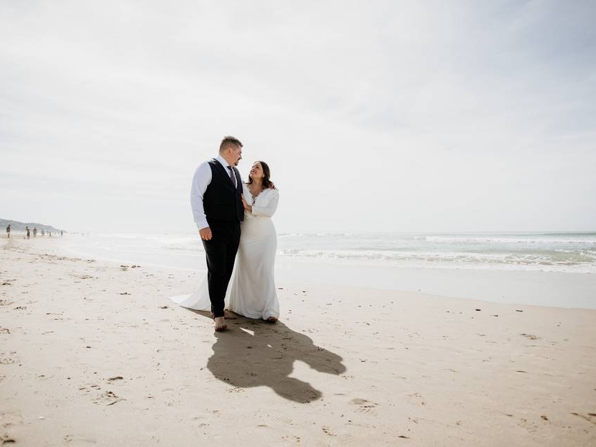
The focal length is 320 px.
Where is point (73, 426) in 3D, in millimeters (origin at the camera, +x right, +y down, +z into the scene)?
(-1288, 1166, 1804)

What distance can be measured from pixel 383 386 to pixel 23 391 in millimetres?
2594

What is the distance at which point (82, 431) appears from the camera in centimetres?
176

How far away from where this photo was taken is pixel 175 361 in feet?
9.43

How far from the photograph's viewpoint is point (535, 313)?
18.1 ft

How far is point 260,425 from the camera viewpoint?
1953mm

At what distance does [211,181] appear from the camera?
13.1 feet

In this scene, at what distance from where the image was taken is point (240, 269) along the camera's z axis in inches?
188

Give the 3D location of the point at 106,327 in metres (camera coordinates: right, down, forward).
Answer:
(-2.25, 1.23, 3.69)

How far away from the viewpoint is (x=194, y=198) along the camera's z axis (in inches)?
155

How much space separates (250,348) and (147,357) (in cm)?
101

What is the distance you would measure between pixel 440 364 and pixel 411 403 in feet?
3.13

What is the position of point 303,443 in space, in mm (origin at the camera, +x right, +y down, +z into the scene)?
(30, 1243, 1794)

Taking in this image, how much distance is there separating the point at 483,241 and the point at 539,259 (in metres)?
17.6

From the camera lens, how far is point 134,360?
2.81 m

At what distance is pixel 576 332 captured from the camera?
14.3 feet

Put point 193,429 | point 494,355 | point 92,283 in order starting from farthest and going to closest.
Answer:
1. point 92,283
2. point 494,355
3. point 193,429

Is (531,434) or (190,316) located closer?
(531,434)

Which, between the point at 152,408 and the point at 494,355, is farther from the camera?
the point at 494,355

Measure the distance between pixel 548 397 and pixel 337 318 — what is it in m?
2.82

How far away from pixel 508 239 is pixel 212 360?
39818 mm

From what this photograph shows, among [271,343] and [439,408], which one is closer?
[439,408]

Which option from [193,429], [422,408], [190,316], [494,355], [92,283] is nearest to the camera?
[193,429]
